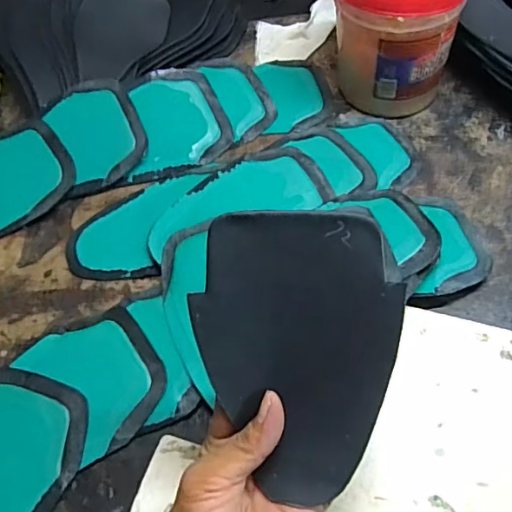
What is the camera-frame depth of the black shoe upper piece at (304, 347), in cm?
26.5
